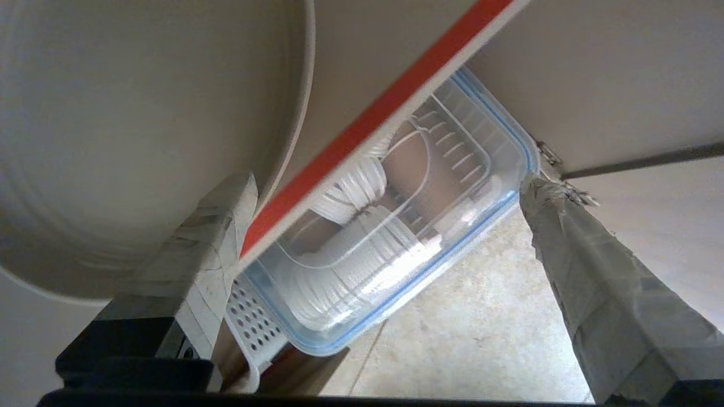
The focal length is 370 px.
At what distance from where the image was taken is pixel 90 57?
17.6cm

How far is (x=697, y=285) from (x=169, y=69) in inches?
18.52

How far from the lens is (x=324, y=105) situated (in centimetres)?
15.6

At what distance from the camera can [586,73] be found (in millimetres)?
217

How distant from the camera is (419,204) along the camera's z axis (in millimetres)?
363

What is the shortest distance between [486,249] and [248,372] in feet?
1.366

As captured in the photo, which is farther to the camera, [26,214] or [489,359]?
[489,359]

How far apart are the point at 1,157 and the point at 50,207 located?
0.036m

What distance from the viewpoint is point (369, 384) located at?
675 mm

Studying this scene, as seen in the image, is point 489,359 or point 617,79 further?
point 489,359

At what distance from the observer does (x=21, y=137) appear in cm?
18.5

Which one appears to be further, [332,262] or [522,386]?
[522,386]

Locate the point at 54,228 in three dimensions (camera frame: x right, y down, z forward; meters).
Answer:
(-0.156, 0.011, 0.181)

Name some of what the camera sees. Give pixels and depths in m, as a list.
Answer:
- dish (141, 130): 0.172 m

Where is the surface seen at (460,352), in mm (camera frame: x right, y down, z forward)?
(166, 255, 632)

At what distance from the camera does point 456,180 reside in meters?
0.346

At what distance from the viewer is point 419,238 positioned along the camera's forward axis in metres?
0.349

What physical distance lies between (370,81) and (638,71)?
0.446 ft
